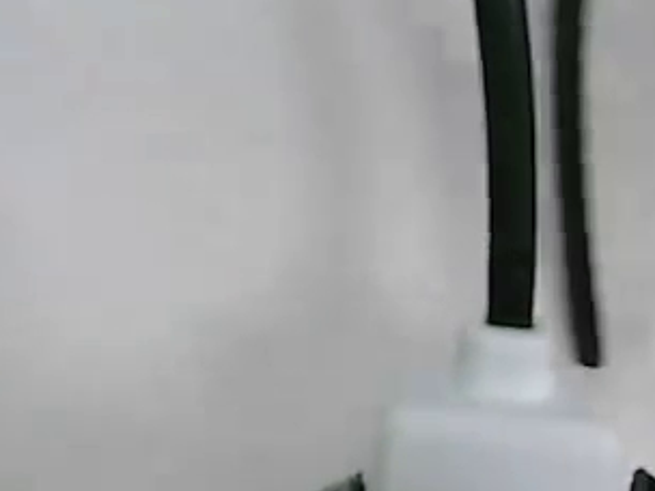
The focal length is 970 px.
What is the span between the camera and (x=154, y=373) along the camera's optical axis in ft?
0.543

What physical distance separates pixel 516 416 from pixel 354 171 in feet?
0.176

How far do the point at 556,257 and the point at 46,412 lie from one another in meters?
0.090

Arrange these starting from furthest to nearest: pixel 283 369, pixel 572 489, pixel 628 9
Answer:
pixel 283 369, pixel 628 9, pixel 572 489

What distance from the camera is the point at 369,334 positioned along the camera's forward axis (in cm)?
15.8

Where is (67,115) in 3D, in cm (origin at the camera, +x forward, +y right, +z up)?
(15.7, -3.9, 1.9)

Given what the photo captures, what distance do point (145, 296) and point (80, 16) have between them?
43 millimetres

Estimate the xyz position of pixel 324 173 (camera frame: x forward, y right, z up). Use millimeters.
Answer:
(152, 0, 11)

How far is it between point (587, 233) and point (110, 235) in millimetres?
75

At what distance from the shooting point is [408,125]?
0.488 ft

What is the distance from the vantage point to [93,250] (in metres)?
0.162

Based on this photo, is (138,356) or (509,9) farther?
(138,356)

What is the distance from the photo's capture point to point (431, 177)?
5.90 inches

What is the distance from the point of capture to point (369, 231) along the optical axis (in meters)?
0.153

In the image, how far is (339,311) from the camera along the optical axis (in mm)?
157

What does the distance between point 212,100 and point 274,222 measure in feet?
0.067

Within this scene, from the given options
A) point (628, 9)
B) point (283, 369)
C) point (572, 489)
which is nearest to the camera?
point (572, 489)

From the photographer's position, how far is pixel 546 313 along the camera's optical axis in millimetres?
152

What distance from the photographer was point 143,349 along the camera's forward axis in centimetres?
16.5

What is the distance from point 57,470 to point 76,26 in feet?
0.243

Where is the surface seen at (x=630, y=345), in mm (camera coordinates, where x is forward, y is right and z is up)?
(151, 48, -16)

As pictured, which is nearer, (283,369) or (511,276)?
(511,276)

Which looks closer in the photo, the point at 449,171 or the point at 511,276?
the point at 511,276
